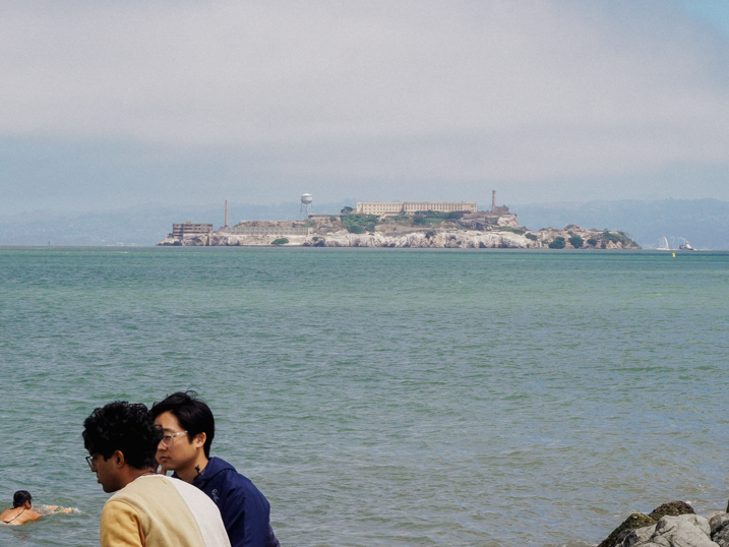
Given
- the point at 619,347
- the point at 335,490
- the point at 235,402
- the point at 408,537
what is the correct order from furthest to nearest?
1. the point at 619,347
2. the point at 235,402
3. the point at 335,490
4. the point at 408,537

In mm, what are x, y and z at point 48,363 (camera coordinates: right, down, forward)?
(-9201, 2617, 28663)

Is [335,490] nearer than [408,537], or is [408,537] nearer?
[408,537]

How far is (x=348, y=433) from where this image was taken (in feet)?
57.8

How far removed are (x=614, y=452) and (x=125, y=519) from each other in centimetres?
1314

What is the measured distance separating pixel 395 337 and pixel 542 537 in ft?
83.7

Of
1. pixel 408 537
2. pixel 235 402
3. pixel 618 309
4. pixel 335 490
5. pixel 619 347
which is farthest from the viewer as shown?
pixel 618 309

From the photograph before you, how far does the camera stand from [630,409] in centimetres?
2039

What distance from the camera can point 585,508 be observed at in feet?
41.2

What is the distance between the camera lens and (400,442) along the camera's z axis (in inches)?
661

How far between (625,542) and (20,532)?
23.0 feet

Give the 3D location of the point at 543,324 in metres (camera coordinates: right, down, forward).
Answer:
(7.91, 2.28, 42.57)

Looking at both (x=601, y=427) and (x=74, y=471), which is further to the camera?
(x=601, y=427)

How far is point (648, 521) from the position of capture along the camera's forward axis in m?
10.5

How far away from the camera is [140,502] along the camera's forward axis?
151 inches

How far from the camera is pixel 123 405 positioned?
168 inches

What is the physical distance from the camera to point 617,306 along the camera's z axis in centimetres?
5526

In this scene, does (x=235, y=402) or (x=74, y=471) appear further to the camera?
(x=235, y=402)

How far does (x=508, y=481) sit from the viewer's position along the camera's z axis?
1385cm

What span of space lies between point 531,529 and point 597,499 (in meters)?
1.73

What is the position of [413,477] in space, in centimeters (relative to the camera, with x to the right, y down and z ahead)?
(71, 296, 1415)

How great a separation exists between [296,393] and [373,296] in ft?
134

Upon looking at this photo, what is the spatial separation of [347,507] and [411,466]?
253cm
